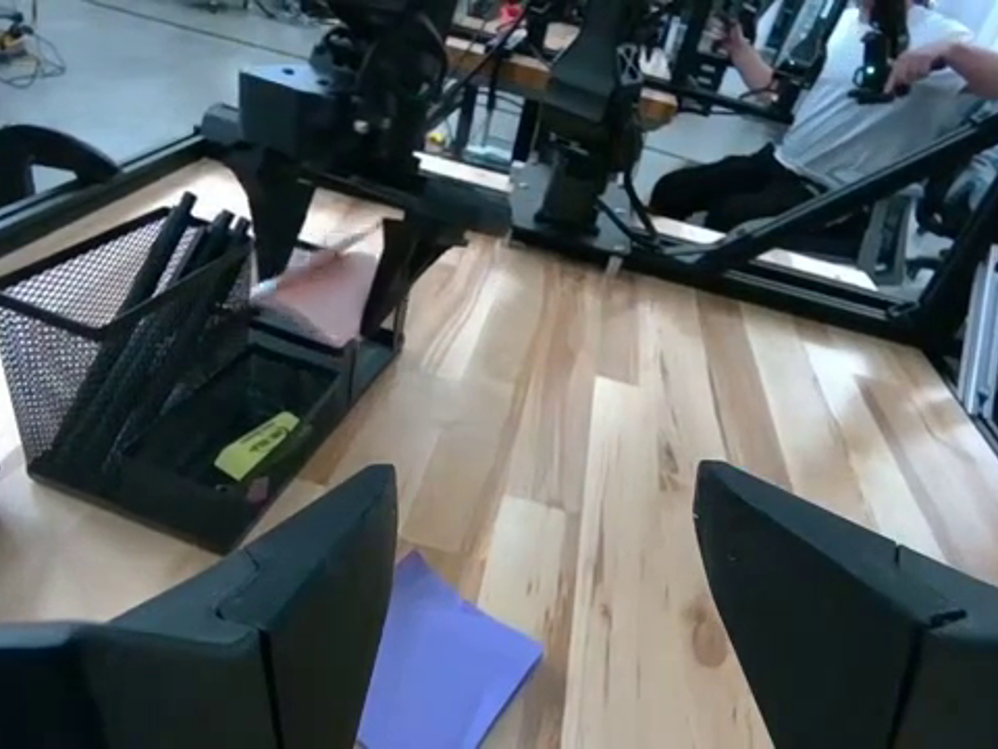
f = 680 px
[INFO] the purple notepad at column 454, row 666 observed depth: 28.1 centimetres
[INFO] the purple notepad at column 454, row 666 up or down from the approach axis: down
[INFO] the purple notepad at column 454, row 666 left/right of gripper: left
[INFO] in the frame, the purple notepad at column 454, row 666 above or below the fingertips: below
